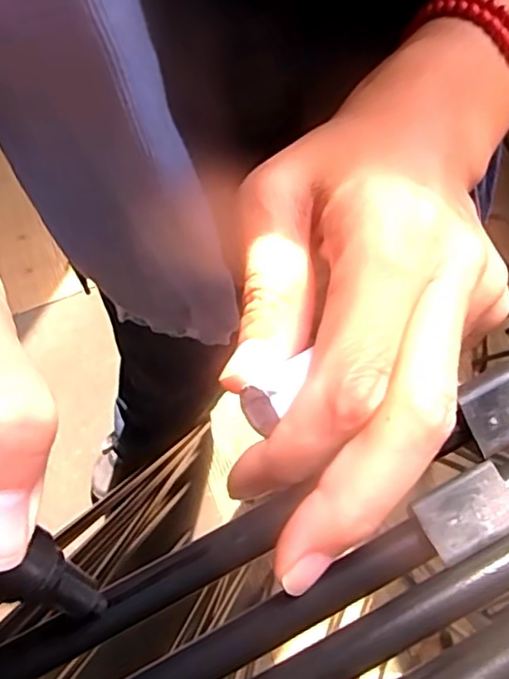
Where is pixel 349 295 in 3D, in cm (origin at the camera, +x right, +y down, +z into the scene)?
(2.0, -0.9, 13.0)

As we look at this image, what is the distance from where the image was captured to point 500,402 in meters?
0.13

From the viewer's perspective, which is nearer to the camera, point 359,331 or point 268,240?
point 359,331

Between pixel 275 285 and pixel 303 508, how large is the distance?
5.5 centimetres

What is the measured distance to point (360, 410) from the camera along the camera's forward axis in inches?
4.96

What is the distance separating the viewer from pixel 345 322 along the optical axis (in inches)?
5.07

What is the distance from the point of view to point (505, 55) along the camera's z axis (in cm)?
20.2

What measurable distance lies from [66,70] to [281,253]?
9.5 cm

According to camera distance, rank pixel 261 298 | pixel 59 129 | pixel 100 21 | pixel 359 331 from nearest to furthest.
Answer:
pixel 359 331
pixel 261 298
pixel 100 21
pixel 59 129

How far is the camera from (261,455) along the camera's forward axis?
13.4cm

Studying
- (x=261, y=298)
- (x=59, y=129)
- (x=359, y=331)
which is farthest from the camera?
(x=59, y=129)

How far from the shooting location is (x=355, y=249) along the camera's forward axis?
0.13m

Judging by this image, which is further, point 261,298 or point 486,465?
point 261,298

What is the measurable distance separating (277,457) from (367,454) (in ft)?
0.07

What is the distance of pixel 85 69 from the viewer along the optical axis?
0.19m

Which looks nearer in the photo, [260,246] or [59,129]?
[260,246]

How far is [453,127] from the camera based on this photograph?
0.19 meters

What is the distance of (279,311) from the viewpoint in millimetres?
150

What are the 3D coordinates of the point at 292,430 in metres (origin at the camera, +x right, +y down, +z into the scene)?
(0.008, 0.019, 0.129)

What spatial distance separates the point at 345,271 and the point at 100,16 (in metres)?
0.11

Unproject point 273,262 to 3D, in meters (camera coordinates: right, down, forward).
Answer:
(0.005, -0.019, 0.154)

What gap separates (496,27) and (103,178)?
13.6 centimetres

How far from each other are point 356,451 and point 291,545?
24 mm
